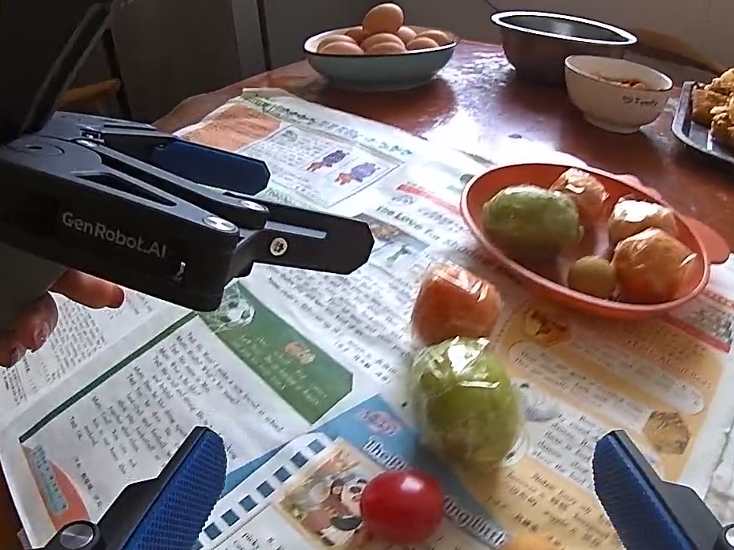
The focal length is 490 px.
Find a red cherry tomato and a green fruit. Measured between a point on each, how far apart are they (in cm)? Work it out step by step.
Red cherry tomato: at (403, 506), depth ≈ 15.5 cm
Green fruit: at (534, 223), depth ≈ 24.6 cm
Gap across the image ≈ 13.0 cm
Depth gap = 24.6 - 15.5 = 9.1 cm
Total distance = √(gap across the image² + depth gap²) = √(13.0² + 9.1²) = 15.9 cm
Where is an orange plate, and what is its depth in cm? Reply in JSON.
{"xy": [711, 248], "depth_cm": 25.2}
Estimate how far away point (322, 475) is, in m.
0.19
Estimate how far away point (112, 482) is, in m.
0.18
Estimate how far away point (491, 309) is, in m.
0.21
